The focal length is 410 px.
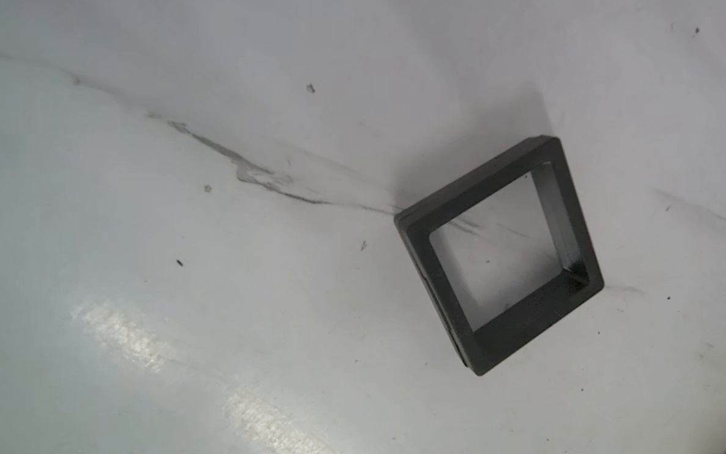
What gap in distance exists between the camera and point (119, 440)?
0.520 feet

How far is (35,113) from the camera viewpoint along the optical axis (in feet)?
0.443

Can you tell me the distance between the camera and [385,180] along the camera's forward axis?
0.156 m

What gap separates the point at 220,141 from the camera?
14.4 centimetres

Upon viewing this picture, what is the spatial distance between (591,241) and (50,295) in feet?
0.641

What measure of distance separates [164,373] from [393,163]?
0.108 meters

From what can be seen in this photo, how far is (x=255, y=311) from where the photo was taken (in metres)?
0.158

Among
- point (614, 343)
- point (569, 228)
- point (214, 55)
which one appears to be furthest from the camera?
point (614, 343)

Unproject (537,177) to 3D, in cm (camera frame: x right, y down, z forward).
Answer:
(7.4, -2.0, 16.3)

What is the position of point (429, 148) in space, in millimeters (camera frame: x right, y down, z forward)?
(27, -28, 157)

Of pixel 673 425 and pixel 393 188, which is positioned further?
pixel 673 425

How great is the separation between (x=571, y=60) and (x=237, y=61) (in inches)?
4.99

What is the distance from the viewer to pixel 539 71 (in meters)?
0.159

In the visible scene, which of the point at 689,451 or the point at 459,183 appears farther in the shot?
the point at 689,451

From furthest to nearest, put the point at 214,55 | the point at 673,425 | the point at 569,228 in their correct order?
the point at 673,425 → the point at 569,228 → the point at 214,55

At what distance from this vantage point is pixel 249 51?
0.461 feet

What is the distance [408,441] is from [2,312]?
0.151 metres

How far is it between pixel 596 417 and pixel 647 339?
0.049m

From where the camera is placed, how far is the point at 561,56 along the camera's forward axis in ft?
0.522

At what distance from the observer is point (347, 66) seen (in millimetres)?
146

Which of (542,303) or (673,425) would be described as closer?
(542,303)

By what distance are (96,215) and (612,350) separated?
229 millimetres

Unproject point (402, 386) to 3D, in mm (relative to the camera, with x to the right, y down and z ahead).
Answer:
(19, 66, 176)
